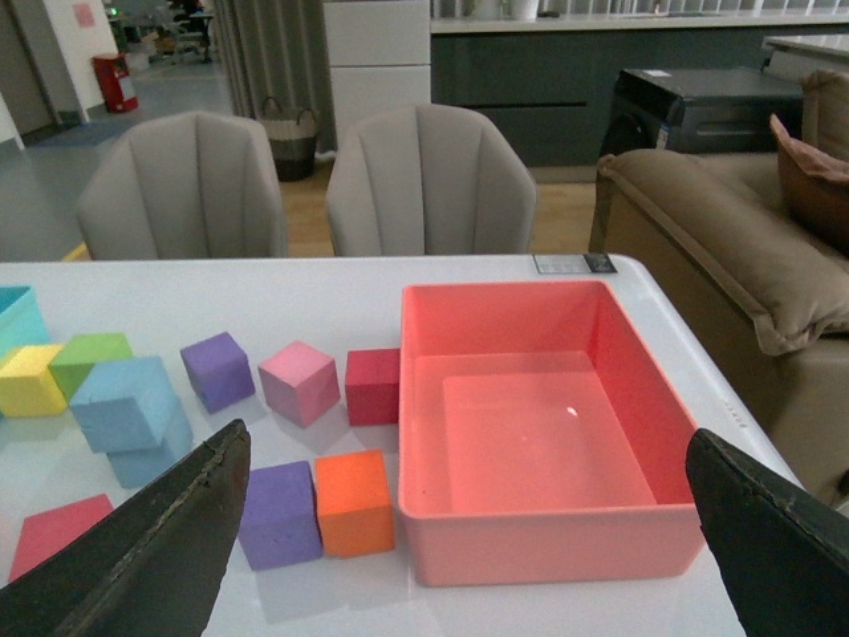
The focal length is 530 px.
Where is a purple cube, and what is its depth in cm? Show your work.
Location: (279, 531)
Edge pixels: (267, 467), (286, 564)
Apparent size = √((286 - 267)² + (564 - 467)²) = 99 px
Actual size ≈ 8.1 cm
Distance = focal length · actual size / apparent size = 530 · 8.1 / 99 = 43.4 cm
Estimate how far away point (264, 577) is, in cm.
43.9
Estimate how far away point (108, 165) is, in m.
1.12
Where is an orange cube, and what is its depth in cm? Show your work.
Location: (352, 485)
Edge pixels: (346, 455), (360, 553)
Apparent size = √((360 - 346)² + (553 - 455)²) = 99 px
Actual size ≈ 8.3 cm
Distance = focal length · actual size / apparent size = 530 · 8.3 / 99 = 44.4 cm
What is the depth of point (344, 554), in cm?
45.0
